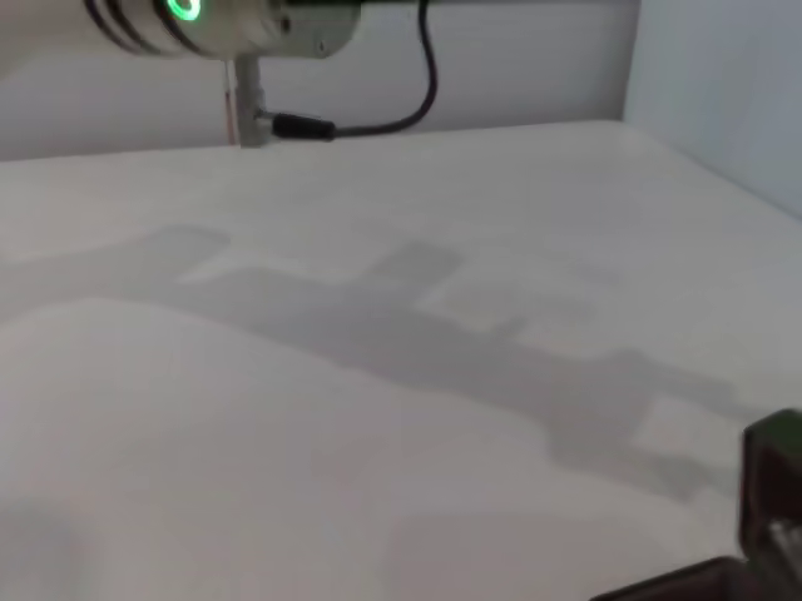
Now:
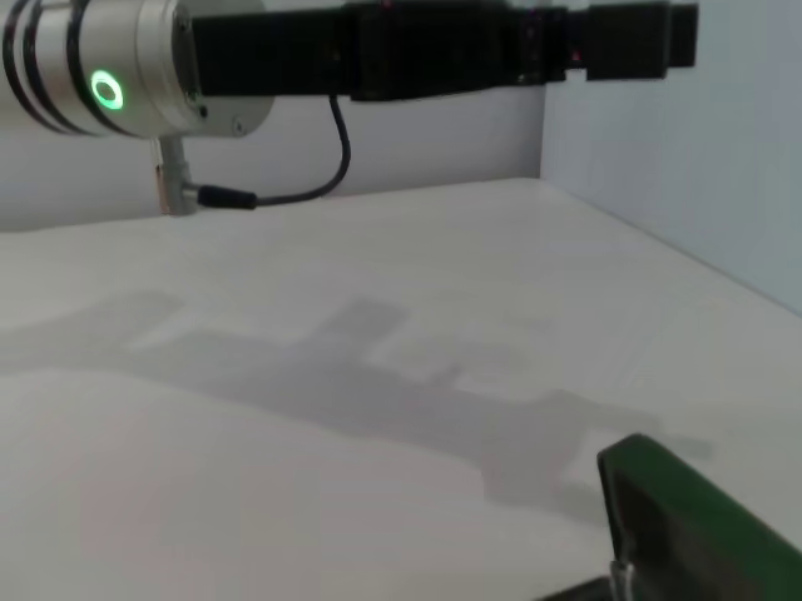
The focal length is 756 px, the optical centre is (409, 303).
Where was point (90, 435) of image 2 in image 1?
[168, 369]
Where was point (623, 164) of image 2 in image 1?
[720, 108]
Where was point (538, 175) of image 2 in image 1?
[621, 118]
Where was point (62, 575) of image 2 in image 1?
[146, 515]
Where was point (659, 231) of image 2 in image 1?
[756, 182]
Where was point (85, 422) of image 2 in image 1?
[162, 356]
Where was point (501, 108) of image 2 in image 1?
[586, 42]
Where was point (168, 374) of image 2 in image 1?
[244, 310]
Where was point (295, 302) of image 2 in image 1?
[369, 241]
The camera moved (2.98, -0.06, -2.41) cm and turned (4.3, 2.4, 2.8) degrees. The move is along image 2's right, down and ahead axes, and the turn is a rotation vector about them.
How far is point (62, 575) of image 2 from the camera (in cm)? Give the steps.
In image 1: (146, 515)
Lens distortion: small
With the camera's turn undone = (146, 515) rotated by (-4.3, -2.4, -2.8) degrees = (115, 596)
Shift in x = 115 - 62 = 53 px
Pixels from centre = 115 - 409 = -294 px
Depth = (focal length * move right - pixels from centre * move ahead) / shift = (756 * 2.98 - (-294) * (-2.41)) / 53 = (2252.88 - 708.54) / 53 = 1544.34 / 53 = 29.1 cm
